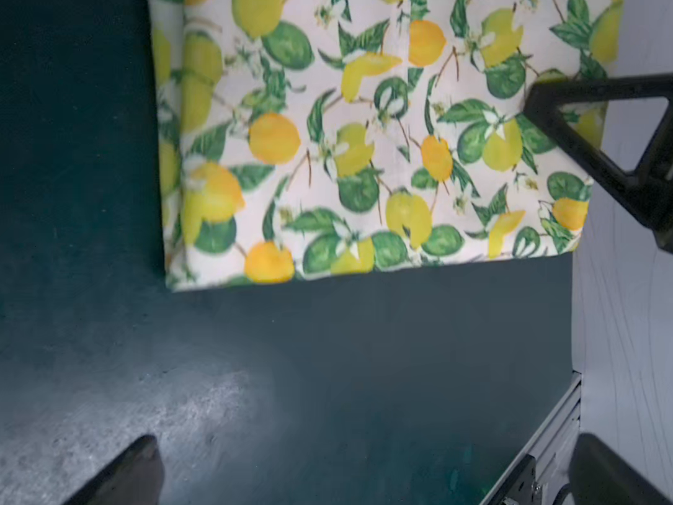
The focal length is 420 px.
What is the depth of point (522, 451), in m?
0.49
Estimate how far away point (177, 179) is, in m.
0.18
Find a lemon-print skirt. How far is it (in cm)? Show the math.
Position in the image: (365, 14)
Endpoints: (155, 78), (616, 42)
Size in the image = sqrt((616 - 155)^2 + (78 - 42)^2) = 462 px
True size ≈ 21.9 cm
Distance from the camera = focal length * true size / size in the image = 420 * 21.9 / 462 = 19.9 cm
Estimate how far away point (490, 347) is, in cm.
41.2
